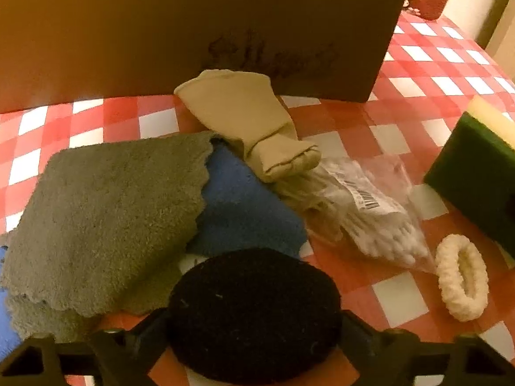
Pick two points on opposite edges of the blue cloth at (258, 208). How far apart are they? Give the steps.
Actual span: about 5.3 cm
Edges: (202, 196), (298, 217)
Apparent span = sqrt((298 - 202)^2 + (217 - 196)^2) = 98 px
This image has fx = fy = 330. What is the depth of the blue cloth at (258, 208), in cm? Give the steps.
Distance from the camera = focal length * actual span / apparent span = 330 * 5.3 / 98 = 17.8 cm
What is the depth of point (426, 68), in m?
0.27
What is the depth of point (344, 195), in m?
0.16
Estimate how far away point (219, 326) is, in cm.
13.5
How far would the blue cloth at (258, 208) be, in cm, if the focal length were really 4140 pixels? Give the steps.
Distance from the camera = focal length * actual span / apparent span = 4140 * 5.3 / 98 = 223.9 cm
